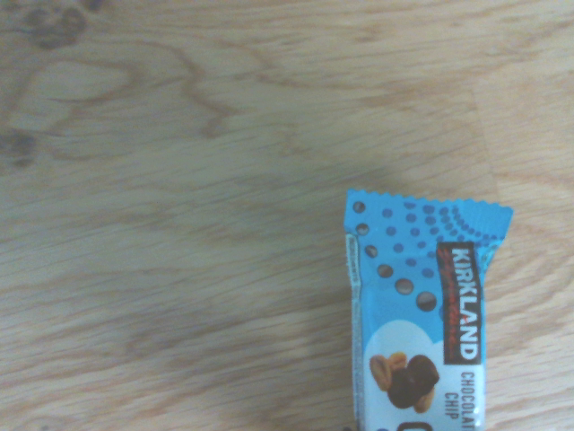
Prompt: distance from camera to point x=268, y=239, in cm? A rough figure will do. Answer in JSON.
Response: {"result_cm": 14}

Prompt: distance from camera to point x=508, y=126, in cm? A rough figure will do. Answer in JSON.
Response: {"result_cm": 15}

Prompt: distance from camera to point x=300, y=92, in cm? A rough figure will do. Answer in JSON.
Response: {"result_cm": 15}

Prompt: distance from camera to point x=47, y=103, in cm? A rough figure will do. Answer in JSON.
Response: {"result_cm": 14}

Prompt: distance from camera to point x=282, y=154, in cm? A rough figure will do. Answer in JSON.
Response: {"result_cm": 15}

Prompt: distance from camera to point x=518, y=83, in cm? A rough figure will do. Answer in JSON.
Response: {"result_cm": 15}

